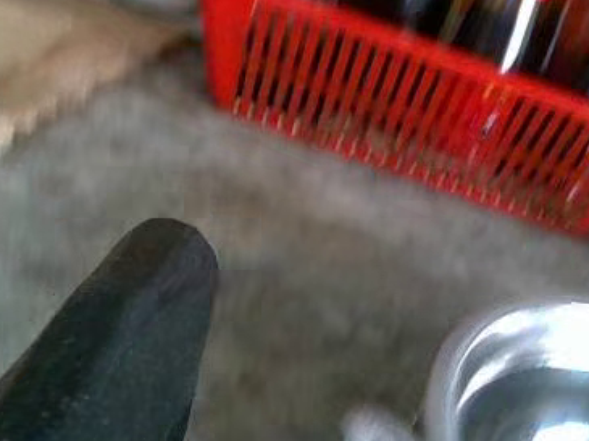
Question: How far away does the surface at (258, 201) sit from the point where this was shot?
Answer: 31.3 centimetres

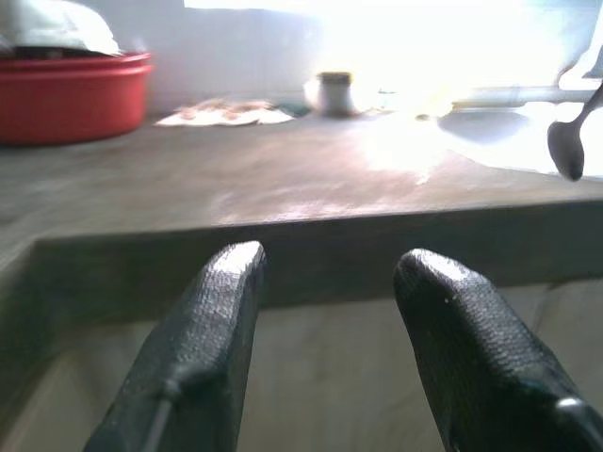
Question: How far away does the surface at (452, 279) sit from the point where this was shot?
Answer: 7.6 centimetres

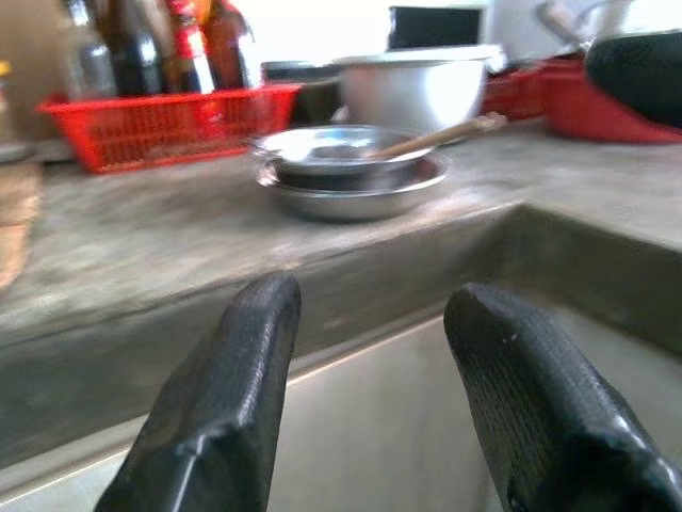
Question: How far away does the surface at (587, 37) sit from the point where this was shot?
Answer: 58.8 centimetres

